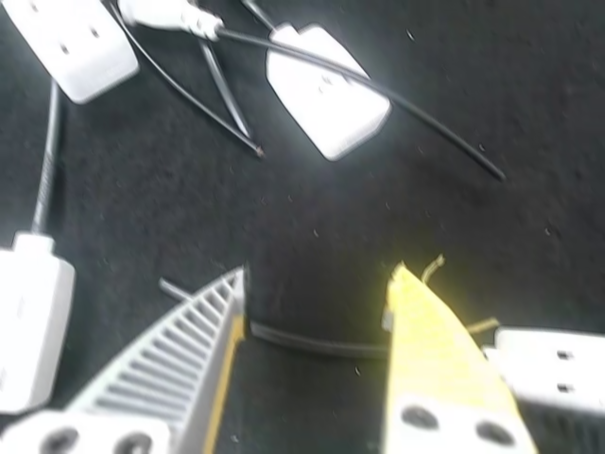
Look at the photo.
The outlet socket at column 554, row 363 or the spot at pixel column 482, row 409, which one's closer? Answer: spot at pixel column 482, row 409
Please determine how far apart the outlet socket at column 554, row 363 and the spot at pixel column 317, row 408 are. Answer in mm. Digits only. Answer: 89
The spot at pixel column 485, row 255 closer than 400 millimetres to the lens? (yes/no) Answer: Yes
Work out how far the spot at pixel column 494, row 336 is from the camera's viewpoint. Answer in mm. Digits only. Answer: 175
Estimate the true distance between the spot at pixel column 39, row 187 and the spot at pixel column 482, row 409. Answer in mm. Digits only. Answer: 161
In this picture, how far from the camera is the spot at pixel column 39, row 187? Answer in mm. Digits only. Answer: 162
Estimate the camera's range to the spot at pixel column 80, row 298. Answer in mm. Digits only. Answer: 156
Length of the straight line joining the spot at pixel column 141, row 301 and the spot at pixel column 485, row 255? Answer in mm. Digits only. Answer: 140
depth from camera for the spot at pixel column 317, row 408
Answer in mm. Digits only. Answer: 159
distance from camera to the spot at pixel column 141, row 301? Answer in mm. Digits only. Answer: 158
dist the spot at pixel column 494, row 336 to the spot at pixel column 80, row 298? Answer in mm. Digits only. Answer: 161
